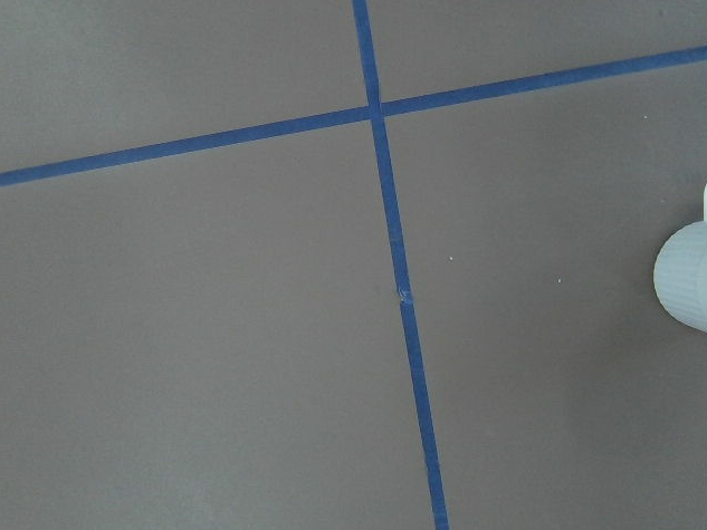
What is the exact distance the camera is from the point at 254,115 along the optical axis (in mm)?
377

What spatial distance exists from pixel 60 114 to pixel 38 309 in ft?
0.484

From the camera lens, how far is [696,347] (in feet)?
1.211

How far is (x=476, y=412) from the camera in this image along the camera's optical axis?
1.248ft

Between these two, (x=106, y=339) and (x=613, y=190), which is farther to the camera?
(x=106, y=339)

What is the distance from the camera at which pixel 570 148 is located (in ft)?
1.203

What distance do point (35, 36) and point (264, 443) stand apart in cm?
34.7

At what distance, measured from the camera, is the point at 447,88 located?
0.369 meters

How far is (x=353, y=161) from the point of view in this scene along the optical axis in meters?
0.375

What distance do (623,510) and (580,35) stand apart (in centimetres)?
34.4

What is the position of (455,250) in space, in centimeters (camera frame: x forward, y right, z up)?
(37.5, 7.3, 1.0)

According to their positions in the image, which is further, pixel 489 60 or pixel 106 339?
pixel 106 339

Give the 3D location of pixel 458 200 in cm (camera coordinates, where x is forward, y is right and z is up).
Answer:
(37.3, 7.5, 4.7)

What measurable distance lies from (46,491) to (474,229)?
1.259ft

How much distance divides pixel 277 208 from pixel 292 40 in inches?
4.72

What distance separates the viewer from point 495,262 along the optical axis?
374mm

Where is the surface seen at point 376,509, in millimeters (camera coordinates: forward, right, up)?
(388, 18, -183)

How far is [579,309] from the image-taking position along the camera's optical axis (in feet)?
1.222

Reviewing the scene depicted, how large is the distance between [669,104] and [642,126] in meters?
0.024

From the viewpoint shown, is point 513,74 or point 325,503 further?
point 325,503

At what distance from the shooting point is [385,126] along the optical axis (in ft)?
1.223
